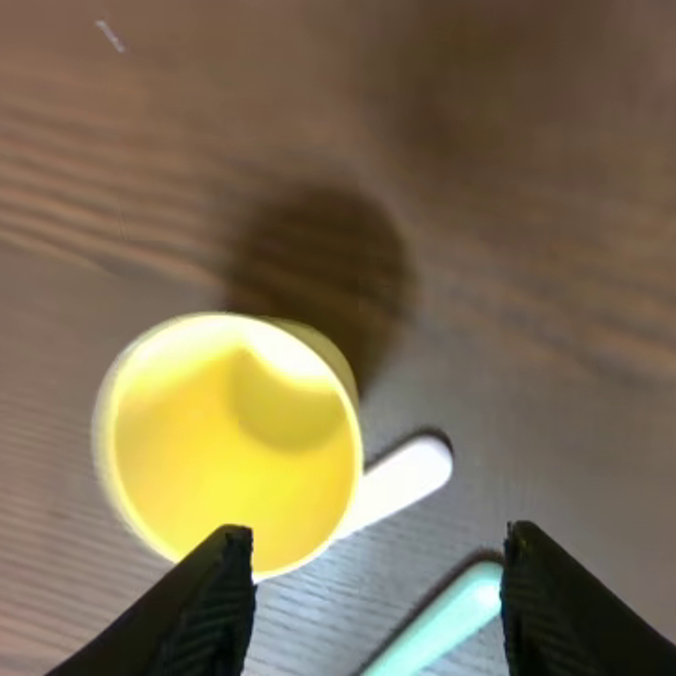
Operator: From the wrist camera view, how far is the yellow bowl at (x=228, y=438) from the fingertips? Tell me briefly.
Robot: roughly 156 mm
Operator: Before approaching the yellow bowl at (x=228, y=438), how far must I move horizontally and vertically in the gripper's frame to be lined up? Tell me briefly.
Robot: Go 53 mm left and 70 mm down.
